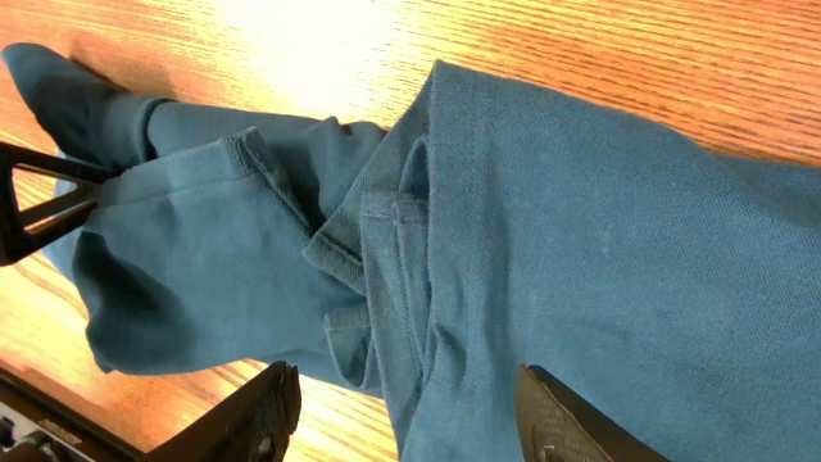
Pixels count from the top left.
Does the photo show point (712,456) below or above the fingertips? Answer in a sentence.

Point (712,456) appears below the fingertips in the photo.

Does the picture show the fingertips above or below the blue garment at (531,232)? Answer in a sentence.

The fingertips appear below the blue garment at (531,232) in the picture.

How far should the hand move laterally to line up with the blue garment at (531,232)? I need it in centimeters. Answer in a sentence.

For the fingers to line up with the blue garment at (531,232), the hand should shift 5.1 cm right.

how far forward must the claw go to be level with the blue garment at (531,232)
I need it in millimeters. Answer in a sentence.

The forward offset of the blue garment at (531,232) from the gripper's fingertips along the gripper's pointing direction is 84 mm.

